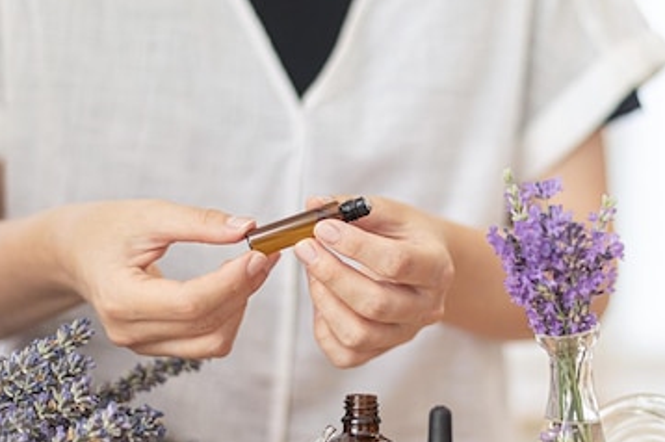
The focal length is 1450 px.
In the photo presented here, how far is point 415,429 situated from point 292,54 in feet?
1.24

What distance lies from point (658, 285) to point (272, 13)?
1727 mm

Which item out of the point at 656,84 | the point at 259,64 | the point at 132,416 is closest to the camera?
the point at 132,416

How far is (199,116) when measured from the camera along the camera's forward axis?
1.37 m

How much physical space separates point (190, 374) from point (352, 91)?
0.31 m

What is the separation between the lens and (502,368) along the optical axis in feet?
4.82

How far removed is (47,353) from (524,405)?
6.04 feet

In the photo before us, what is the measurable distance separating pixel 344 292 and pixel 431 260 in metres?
0.07

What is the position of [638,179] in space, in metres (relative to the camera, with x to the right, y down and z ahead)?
(0.62, -0.09, 2.93)

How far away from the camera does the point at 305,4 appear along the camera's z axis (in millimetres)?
1402

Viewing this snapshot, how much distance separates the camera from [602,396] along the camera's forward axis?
2.82m

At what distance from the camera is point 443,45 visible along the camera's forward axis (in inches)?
54.8

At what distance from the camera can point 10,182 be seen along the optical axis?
1394 mm

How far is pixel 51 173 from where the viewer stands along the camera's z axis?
1382mm

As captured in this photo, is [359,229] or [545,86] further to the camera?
[545,86]

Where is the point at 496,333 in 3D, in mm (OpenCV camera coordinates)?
(156, 106, 1364)

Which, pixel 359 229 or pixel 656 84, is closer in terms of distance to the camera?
pixel 359 229

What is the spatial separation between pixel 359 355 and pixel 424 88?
14.8 inches

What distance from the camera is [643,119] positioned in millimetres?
2942

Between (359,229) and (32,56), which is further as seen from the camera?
(32,56)

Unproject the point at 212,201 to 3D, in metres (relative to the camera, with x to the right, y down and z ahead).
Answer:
(-0.11, -0.02, 1.38)

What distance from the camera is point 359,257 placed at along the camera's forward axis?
101cm

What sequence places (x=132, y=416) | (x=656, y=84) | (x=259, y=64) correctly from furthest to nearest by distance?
(x=656, y=84)
(x=259, y=64)
(x=132, y=416)
